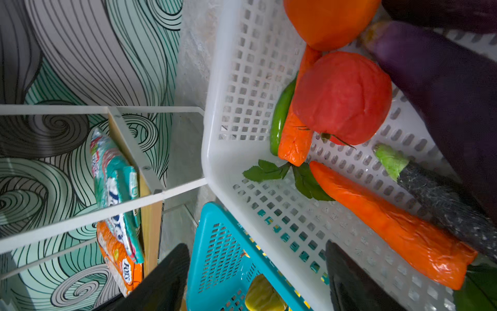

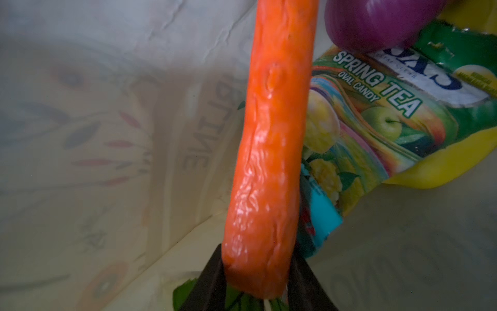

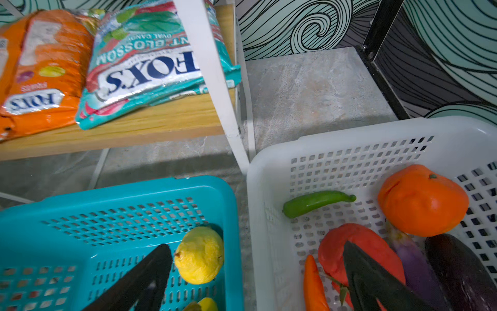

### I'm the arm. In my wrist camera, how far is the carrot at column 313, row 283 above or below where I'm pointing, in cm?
11.3 down

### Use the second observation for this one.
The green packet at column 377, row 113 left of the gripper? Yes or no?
No.

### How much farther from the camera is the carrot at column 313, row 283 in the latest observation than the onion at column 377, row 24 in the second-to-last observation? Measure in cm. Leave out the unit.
8.7

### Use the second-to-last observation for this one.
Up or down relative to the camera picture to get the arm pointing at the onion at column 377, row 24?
up

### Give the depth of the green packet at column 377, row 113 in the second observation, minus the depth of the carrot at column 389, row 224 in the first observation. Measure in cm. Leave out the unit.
-3.8

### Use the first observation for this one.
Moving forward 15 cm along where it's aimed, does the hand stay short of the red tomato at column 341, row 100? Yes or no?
No.

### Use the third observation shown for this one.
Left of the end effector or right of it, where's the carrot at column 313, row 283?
right

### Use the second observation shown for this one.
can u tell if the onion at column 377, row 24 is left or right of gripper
right

